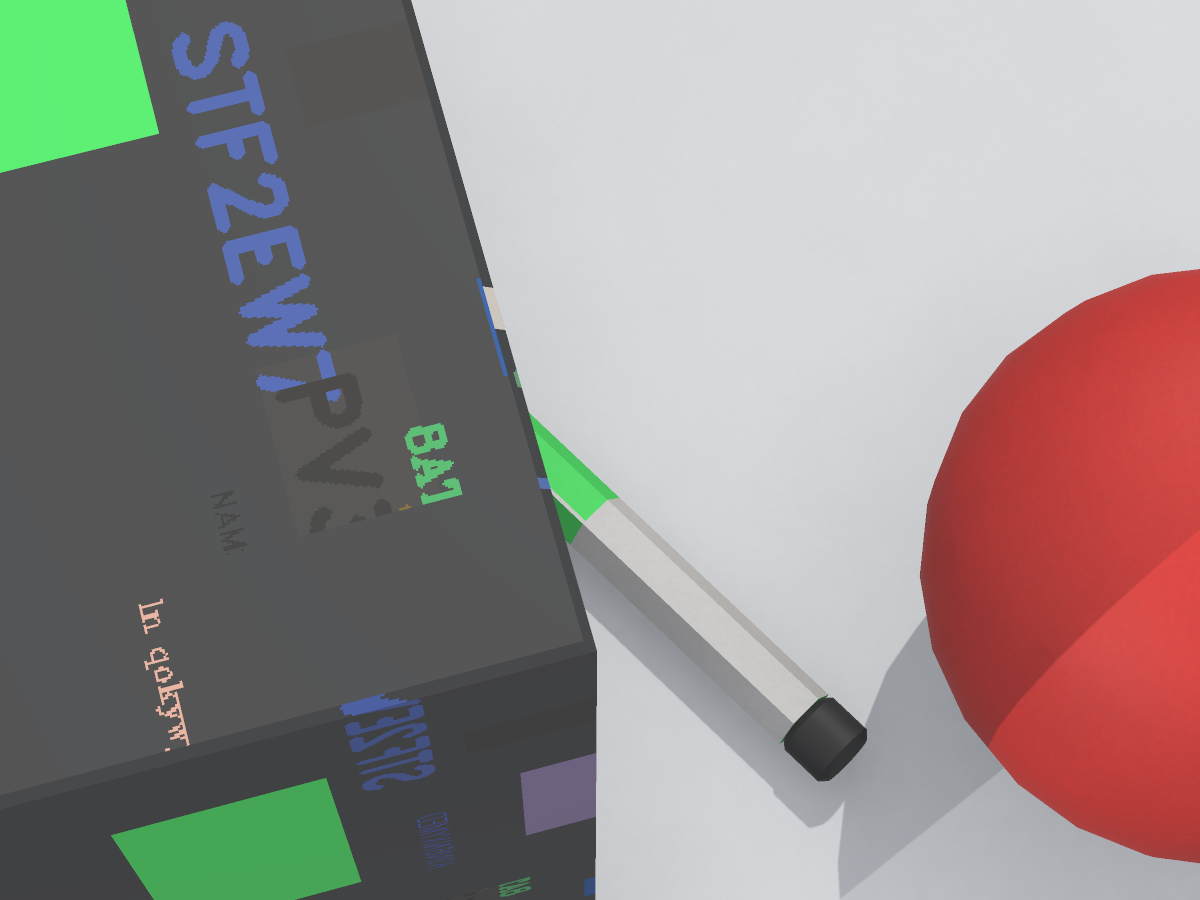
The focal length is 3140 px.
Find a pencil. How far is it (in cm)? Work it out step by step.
Pixel: (698, 617)
Endpoints: (654, 624), (701, 575)
Span in the image = √((701 - 654)² + (624 - 575)²) = 68 px
Real span ≈ 1.0 cm
Depth = focal length × real span / span in the image = 3140 × 1.0 / 68 = 46.2 cm
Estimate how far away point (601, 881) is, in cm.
45.9
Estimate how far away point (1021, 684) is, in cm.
41.2
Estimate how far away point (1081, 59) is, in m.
0.503
